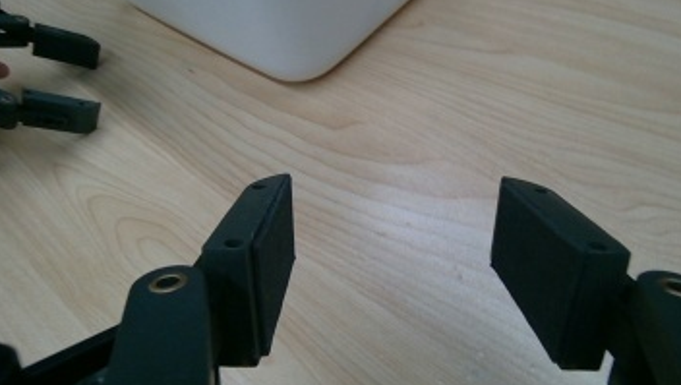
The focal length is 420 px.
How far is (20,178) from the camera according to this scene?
27.5 centimetres

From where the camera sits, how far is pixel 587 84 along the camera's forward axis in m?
0.235

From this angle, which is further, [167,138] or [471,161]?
[167,138]

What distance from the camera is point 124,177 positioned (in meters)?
0.259

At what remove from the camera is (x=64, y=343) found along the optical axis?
0.680 ft

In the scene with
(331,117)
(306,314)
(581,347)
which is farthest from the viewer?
(331,117)

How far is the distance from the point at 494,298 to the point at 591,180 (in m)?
0.080

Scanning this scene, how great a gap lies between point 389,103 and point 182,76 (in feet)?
0.500

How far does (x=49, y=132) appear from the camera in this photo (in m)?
0.295

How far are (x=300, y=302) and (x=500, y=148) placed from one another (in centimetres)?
13.1

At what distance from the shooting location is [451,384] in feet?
0.547

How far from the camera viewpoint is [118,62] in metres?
0.326

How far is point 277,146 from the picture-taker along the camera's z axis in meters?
0.251

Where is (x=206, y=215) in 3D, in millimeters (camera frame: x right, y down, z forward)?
(-73, 13, 233)

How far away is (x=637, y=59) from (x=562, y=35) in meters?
0.045

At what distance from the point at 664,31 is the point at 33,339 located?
390 mm

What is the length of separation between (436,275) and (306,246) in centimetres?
6.5

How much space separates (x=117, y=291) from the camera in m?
0.218

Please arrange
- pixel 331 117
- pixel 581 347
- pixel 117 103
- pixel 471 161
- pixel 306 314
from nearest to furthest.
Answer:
pixel 581 347 < pixel 306 314 < pixel 471 161 < pixel 331 117 < pixel 117 103

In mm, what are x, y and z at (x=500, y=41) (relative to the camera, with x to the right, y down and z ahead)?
(103, -97, 266)

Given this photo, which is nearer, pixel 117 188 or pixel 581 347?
pixel 581 347

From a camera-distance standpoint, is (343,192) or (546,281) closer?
(546,281)

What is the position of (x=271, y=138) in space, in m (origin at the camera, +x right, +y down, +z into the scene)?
(-0.041, -0.033, 0.255)
